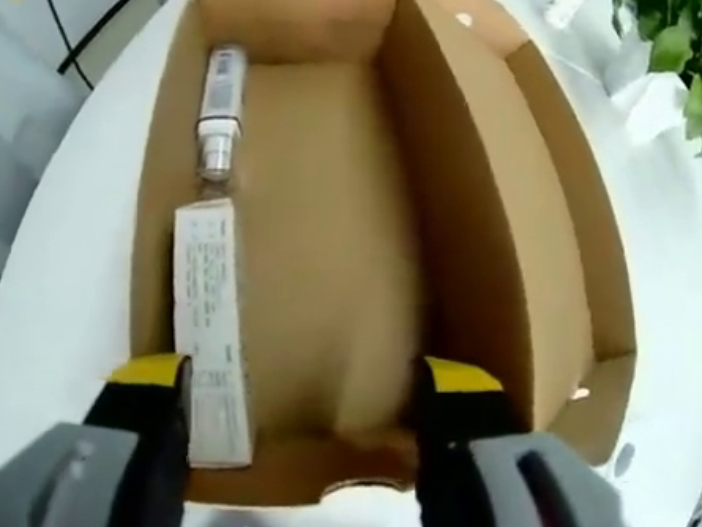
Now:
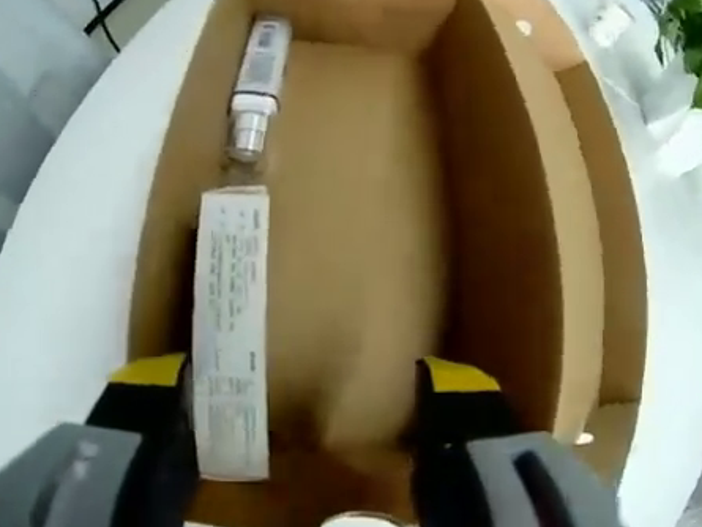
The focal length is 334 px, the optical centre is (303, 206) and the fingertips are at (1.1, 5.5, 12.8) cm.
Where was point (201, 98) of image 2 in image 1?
[170, 127]
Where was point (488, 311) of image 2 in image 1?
[459, 288]
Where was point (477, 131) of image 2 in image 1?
[425, 124]
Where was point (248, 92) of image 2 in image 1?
[211, 117]
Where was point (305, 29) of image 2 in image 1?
[259, 51]
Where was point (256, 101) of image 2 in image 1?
[219, 125]
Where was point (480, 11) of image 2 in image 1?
[416, 13]
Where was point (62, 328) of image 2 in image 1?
[64, 346]
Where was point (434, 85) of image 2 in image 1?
[387, 88]
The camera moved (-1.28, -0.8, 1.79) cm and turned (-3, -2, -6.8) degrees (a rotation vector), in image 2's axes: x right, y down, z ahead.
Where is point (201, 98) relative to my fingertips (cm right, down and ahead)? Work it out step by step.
In image 1: (170, 127)
Lens distortion: too large to triangulate
Estimated depth ~ 14.8 cm
Right of the camera ~ -4.9 cm
Down from the camera ~ -5.2 cm
Offset = (right, down, depth) - fingertips = (-4.9, -5.2, 14.8) - (1.1, 5.5, 12.8) = (-6.0, -10.7, 2.0) cm
Between the fingers? no
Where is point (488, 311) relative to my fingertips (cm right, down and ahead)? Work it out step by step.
In image 1: (459, 288)
Lens distortion: too large to triangulate
Estimated depth ~ 15.1 cm
Right of the camera ~ 9.8 cm
Down from the camera ~ 5.6 cm
Offset = (right, down, depth) - fingertips = (9.8, 5.6, 15.1) - (1.1, 5.5, 12.8) = (8.7, 0.1, 2.3) cm
Between the fingers? no
